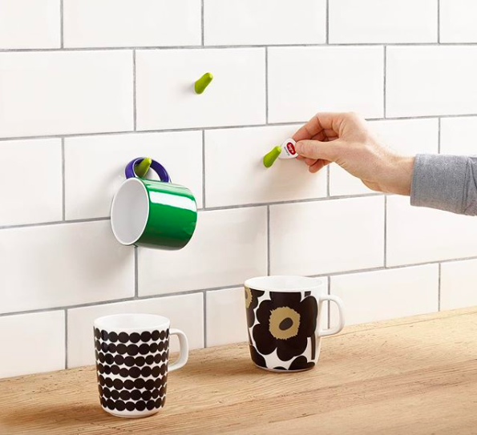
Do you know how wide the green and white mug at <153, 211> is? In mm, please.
81mm.
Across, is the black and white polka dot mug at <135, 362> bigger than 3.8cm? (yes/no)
Yes.
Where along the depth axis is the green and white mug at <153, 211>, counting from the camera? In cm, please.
134.5cm.
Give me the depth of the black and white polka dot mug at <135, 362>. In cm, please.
126.5cm.
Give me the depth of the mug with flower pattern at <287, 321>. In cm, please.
139.3cm.
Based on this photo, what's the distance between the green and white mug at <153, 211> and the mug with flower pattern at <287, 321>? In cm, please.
19.1cm.
